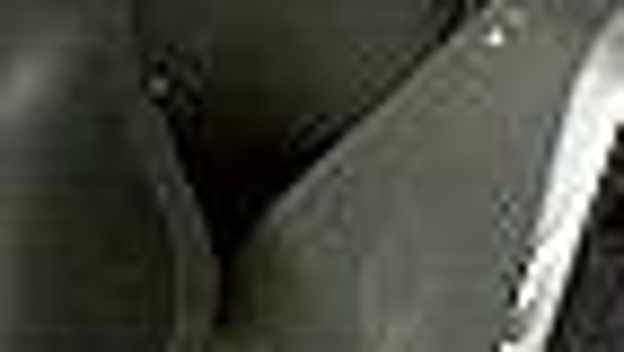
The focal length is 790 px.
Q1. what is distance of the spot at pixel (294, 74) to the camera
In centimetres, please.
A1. 27.4 centimetres

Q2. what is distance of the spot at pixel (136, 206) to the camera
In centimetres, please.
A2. 17.0 centimetres

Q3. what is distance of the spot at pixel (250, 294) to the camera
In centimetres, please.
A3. 17.9 centimetres

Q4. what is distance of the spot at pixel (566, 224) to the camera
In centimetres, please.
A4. 15.1 centimetres

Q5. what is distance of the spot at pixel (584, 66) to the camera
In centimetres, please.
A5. 15.3 centimetres

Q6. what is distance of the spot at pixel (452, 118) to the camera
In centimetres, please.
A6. 16.2 centimetres

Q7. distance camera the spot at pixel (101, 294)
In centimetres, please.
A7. 17.1 centimetres

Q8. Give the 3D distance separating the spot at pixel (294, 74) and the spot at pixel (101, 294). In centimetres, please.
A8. 12.6 centimetres

